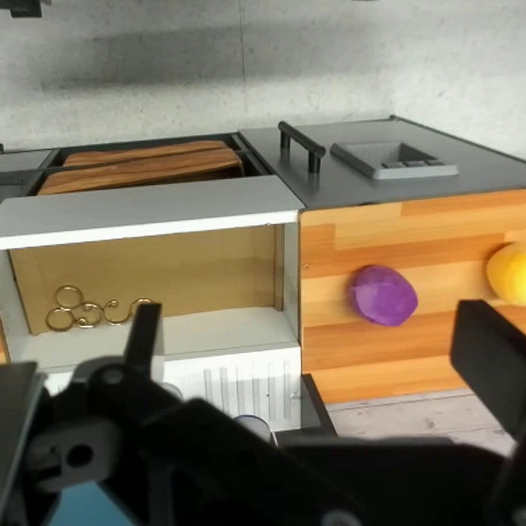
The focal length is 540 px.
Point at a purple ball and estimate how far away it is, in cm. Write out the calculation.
Position in the image: (384, 298)
Edge pixels: (358, 272), (405, 319)
Apparent size = sqrt((405 - 358)**2 + (319 - 272)**2) = 66 px
True size ~ 6.8 cm
Depth = focal length * true size / apparent size = 540 * 6.8 / 66 = 55.6 cm
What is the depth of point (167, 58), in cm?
102.9
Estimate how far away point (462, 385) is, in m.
0.65
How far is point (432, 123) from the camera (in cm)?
112.7
